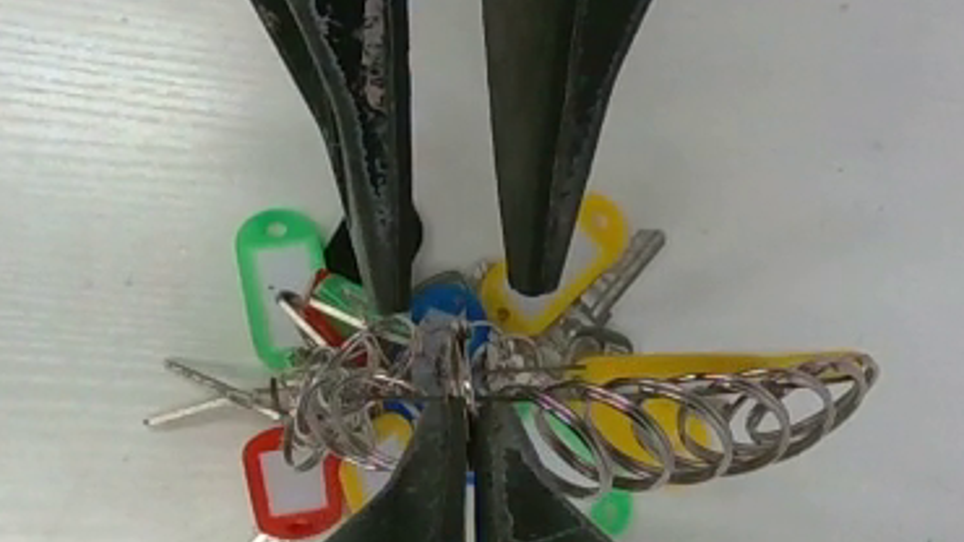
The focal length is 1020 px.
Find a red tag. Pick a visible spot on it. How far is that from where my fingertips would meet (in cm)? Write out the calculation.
Where the fingertips would meet: at (474, 423), depth ≈ 14.9 cm
Red tag: at (293, 501), depth ≈ 26.7 cm
Ahead = object depth - fingertip depth = 26.7 - 14.9 = 11.8 cm
Right of the fingertips ≈ -4.9 cm
Down from the fingertips ≈ 3.4 cm
Straight-line distance = sqrt(ahead^2 + right^2 + down^2) = sqrt(11.8^2 + (-4.9)^2 + 3.4^2) = 13.2 cm
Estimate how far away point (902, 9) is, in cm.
31.1
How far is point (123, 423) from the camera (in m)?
0.262
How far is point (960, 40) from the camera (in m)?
0.314
